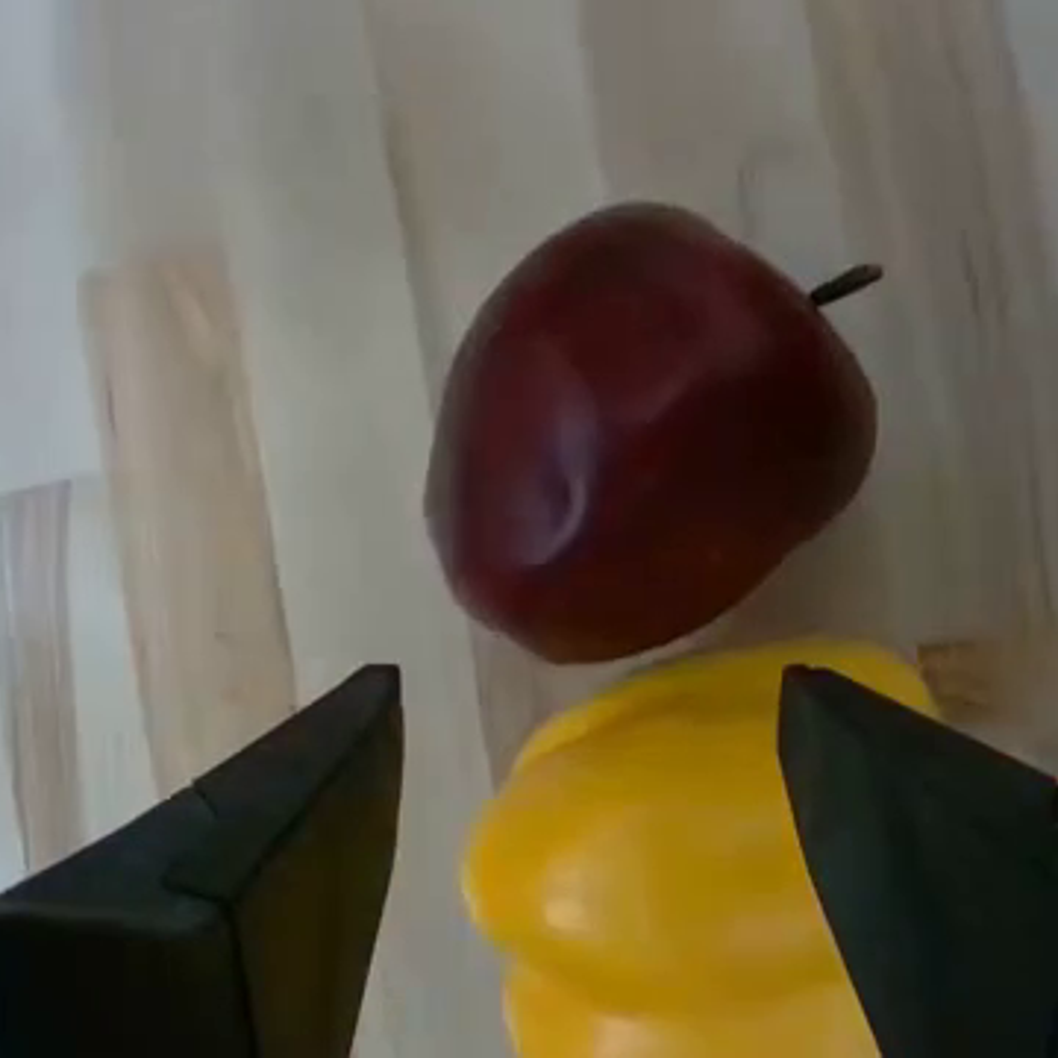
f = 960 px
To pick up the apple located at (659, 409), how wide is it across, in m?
Roughly 0.066 meters.
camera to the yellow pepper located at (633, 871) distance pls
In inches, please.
About 5.3 inches.
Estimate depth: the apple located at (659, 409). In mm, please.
Roughly 133 millimeters.
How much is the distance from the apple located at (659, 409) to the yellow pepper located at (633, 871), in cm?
I get 6.5 centimeters.
